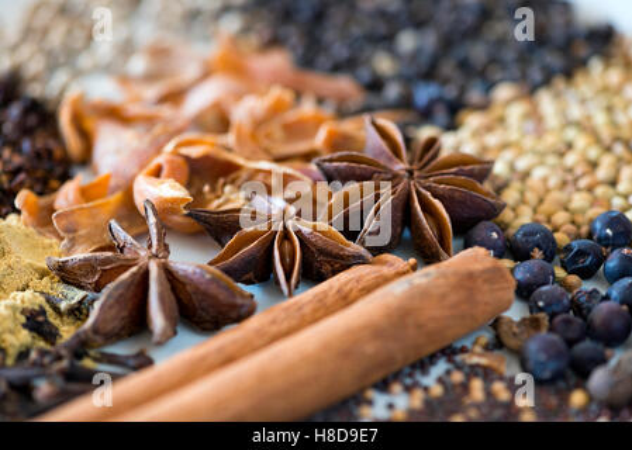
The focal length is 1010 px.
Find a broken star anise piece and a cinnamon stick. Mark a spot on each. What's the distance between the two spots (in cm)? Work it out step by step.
Broken star anise piece: at (149, 288), depth ≈ 13.5 cm
Cinnamon stick: at (348, 348), depth ≈ 12.6 cm
Gap in the image plane ≈ 2.7 cm
Depth gap = 13.5 − 12.6 = 0.9 cm
Total distance = √(gap in the image plane² + depth gap²) = √(2.7² + 0.9²) = 2.8 cm
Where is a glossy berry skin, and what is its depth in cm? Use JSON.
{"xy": [545, 356], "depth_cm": 12.8}
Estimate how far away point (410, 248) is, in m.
0.16
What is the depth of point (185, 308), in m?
0.14
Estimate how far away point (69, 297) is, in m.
0.14
